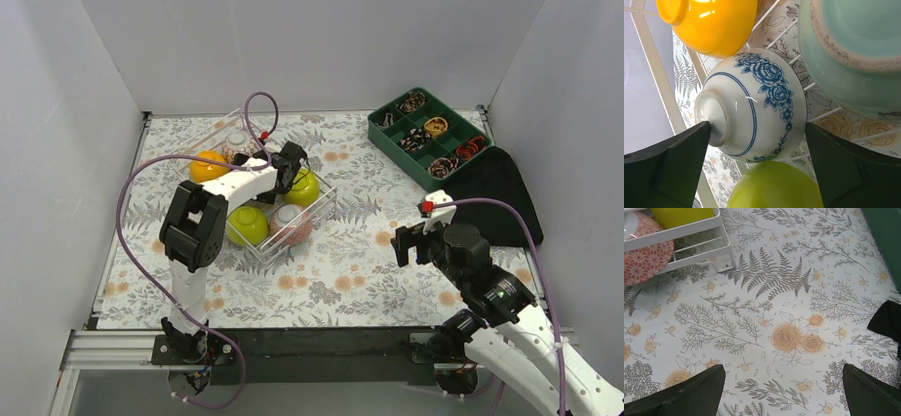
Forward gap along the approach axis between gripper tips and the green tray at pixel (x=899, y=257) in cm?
22.8 centimetres more.
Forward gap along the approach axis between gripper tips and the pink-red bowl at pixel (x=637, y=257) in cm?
17.1 centimetres more.
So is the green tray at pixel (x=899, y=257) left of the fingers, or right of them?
Right, that's it.
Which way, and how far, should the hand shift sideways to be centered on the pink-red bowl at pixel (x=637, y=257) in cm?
I'd say 18.6 centimetres to the left.
